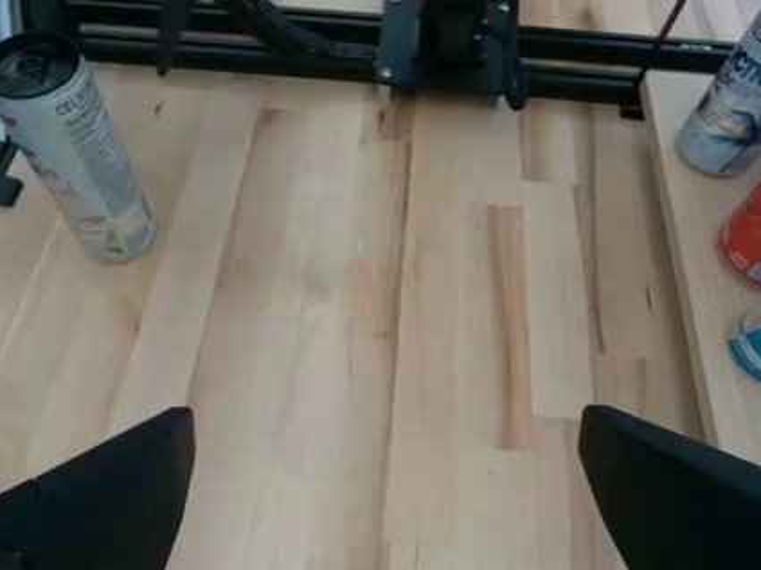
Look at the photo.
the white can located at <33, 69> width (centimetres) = 5.5
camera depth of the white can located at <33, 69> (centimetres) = 31.8
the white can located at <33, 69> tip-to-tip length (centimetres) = 16.0
